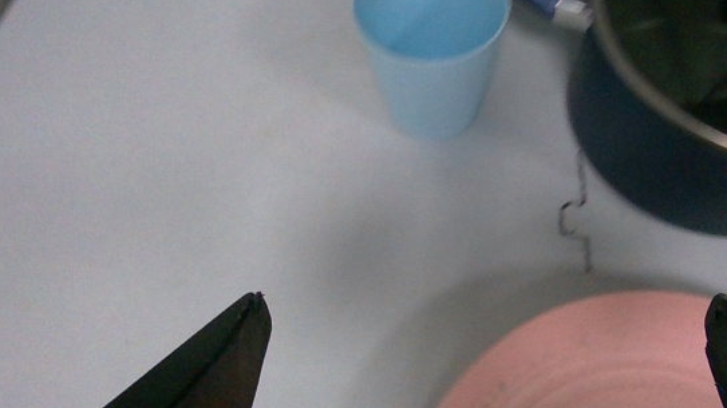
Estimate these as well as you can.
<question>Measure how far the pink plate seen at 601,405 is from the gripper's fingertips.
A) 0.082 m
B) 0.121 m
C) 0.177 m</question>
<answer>C</answer>
